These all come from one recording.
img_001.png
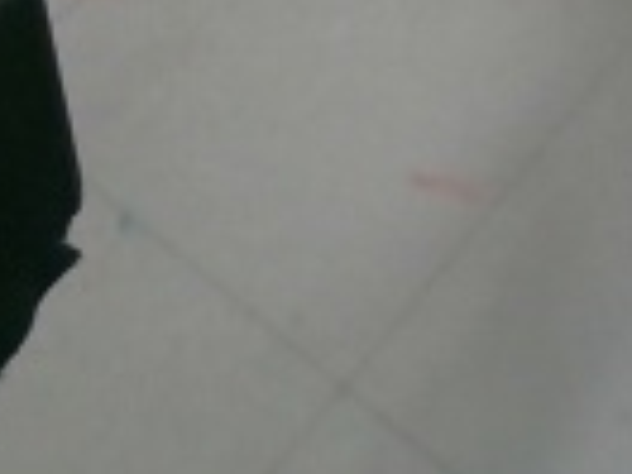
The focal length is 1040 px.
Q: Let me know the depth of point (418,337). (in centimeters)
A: 18.2
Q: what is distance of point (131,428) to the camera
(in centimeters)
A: 18.0
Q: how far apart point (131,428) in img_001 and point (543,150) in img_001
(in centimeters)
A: 8.6
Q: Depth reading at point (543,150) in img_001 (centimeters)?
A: 19.5
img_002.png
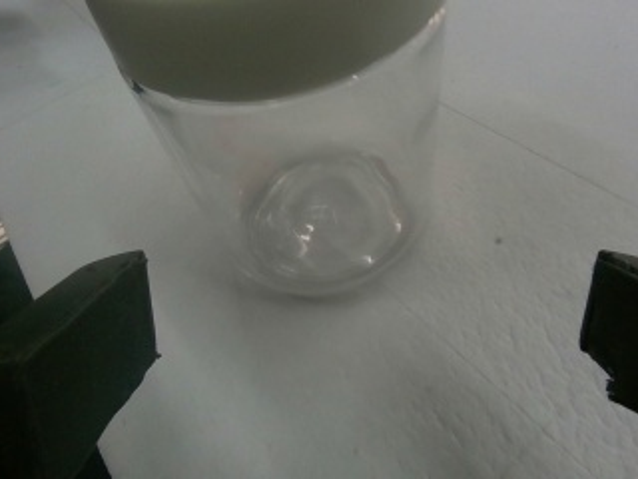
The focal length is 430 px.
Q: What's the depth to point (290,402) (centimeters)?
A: 14.3
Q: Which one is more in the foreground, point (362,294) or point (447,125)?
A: point (362,294)
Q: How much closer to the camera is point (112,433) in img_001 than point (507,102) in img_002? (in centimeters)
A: 2.7
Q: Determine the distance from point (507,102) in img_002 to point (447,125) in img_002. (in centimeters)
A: 3.2
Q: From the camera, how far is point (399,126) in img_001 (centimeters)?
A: 20.0
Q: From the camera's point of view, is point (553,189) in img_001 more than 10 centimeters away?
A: yes
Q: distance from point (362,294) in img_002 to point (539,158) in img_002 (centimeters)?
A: 9.9
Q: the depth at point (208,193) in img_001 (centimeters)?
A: 19.6
